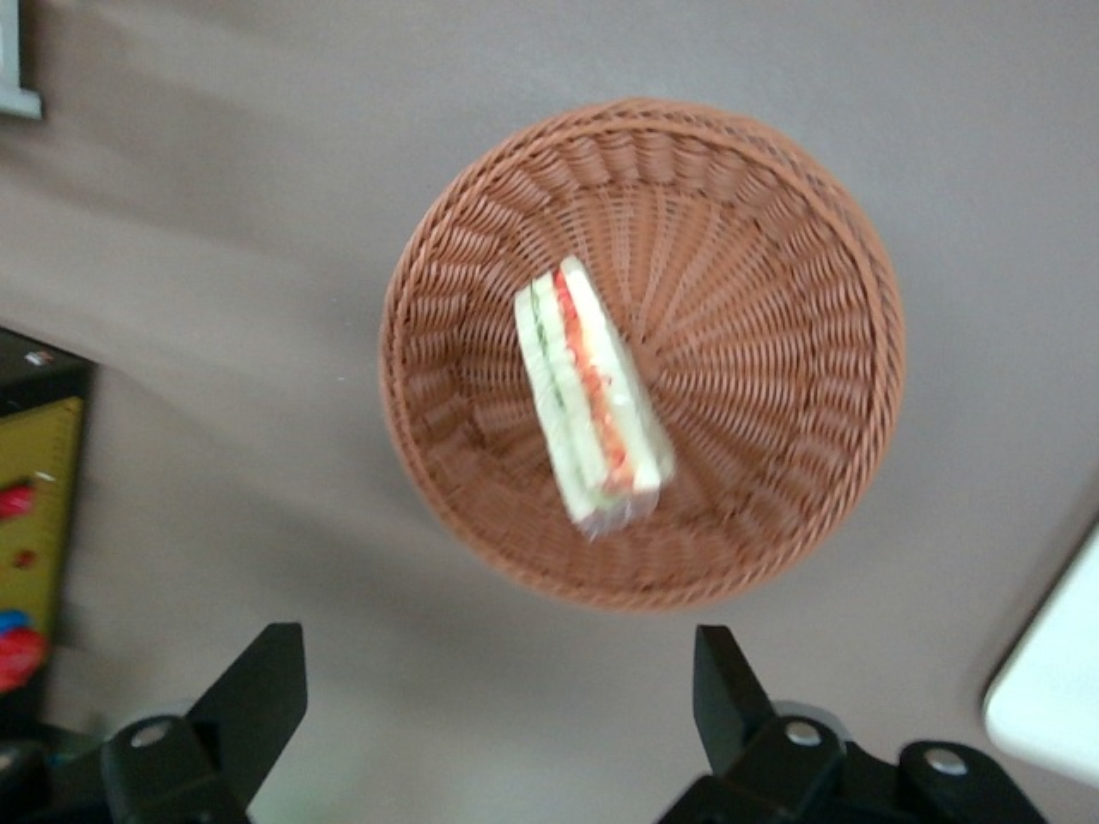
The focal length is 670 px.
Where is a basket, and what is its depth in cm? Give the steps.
Position in the image: (742, 273)
Endpoints: (382, 354), (902, 354)
Apparent size = 902 − 382 = 520 px
Real size ≈ 28.8 cm
Depth = focal length × real size ÷ apparent size = 670 × 28.8 ÷ 520 = 37.1 cm
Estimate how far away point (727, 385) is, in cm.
41.1
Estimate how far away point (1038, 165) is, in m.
0.375
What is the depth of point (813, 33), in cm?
36.9
